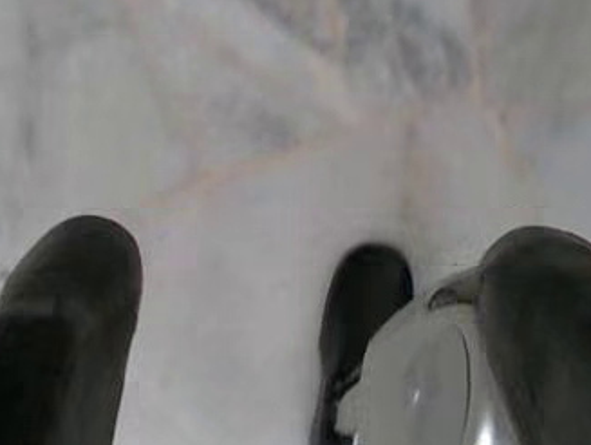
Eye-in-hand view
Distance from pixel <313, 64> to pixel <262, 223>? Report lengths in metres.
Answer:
Approx. 0.145 m.
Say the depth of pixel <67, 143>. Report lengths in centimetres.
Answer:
Approx. 63.2 cm.
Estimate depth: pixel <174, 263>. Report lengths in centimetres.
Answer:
Approx. 62.8 cm.
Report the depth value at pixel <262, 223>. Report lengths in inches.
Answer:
Approx. 24.8 in.
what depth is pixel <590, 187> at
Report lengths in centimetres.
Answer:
Approx. 63.8 cm.
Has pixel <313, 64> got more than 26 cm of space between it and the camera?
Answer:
Yes.
